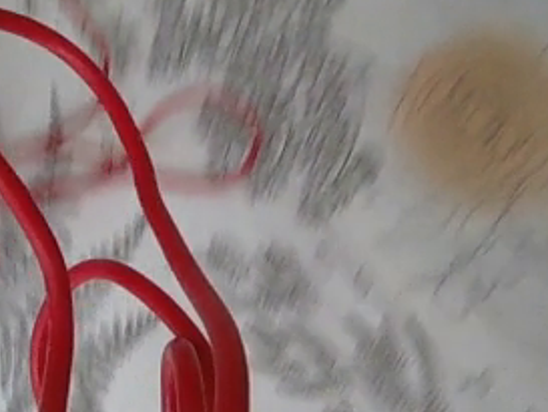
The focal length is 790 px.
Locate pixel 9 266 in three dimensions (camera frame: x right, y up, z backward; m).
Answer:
(-0.073, -0.017, -0.211)

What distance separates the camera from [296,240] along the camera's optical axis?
0.636 feet

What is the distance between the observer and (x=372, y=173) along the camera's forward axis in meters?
0.191

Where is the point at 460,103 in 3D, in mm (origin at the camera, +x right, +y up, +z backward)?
(43, 24, -188)

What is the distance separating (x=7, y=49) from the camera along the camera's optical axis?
219 mm

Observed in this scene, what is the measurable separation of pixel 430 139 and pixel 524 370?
0.183 ft

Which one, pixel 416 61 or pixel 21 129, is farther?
pixel 21 129

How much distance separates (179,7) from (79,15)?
0.030 metres

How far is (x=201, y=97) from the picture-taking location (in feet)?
0.668

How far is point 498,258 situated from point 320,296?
0.042m

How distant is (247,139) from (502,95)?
0.202 ft

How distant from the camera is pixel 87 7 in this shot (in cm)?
21.4

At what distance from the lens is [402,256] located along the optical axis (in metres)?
0.188

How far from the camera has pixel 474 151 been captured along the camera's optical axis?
0.187 meters

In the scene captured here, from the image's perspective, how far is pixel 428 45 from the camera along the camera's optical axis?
0.629ft

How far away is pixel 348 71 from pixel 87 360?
0.100m

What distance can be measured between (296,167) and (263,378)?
52 millimetres

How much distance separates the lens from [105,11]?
0.698ft

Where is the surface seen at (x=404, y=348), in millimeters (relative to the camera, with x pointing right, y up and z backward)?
(30, -33, -185)
